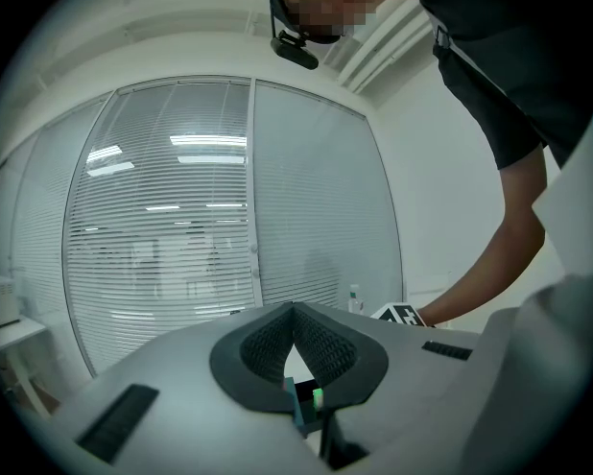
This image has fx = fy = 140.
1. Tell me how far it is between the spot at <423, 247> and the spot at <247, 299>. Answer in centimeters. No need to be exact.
about 122cm
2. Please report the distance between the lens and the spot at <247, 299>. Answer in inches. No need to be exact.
about 23in
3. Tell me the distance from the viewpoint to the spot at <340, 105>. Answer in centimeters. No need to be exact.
about 115cm
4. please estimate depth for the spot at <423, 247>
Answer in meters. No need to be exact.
about 0.88m
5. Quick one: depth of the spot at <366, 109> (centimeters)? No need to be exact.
about 121cm
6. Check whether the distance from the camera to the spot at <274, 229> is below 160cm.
yes
